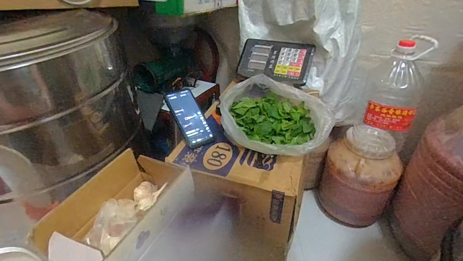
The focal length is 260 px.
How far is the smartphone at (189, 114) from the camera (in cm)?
67.4
